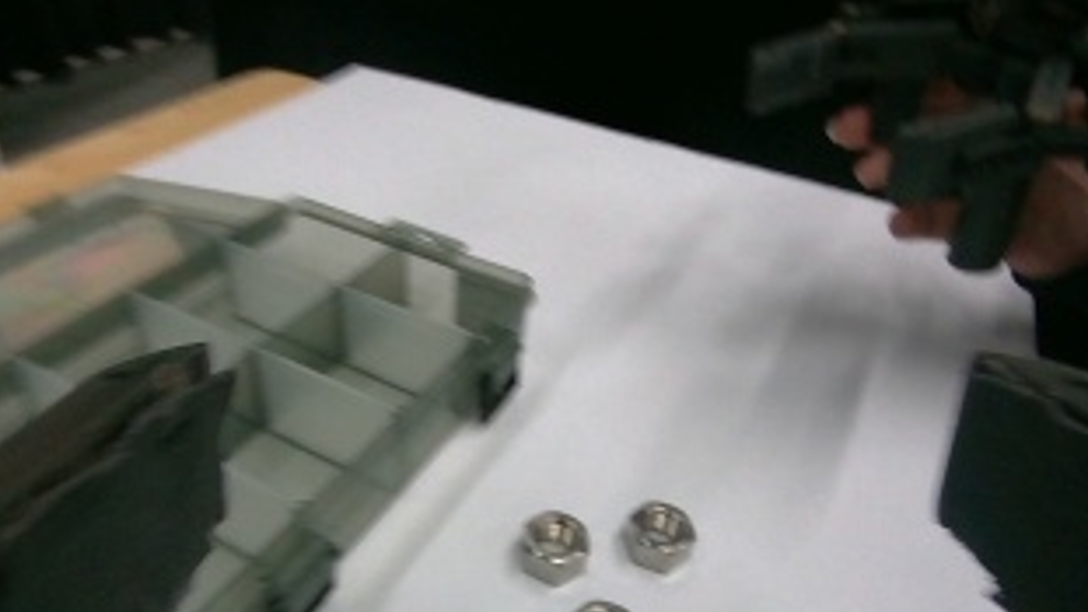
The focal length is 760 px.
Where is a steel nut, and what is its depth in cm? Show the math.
Position in the image: (655, 529)
Edges: (628, 522), (687, 551)
Apparent size = √((687 − 628)² + (551 − 522)²) = 66 px
Physical size ≈ 2.2 cm
Depth = focal length × physical size / apparent size = 760 × 2.2 / 66 = 25.3 cm
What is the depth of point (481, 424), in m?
0.308
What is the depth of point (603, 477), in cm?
29.0
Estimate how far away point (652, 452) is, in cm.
30.2
